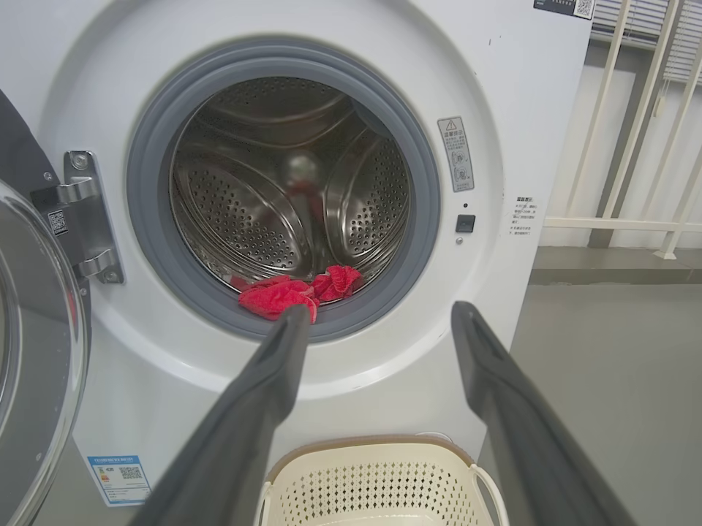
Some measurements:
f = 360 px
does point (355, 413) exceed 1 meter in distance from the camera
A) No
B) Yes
A)
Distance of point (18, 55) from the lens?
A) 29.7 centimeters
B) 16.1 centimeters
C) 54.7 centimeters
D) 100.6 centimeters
A)
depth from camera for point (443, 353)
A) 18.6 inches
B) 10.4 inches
A)
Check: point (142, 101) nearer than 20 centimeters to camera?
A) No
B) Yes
A)
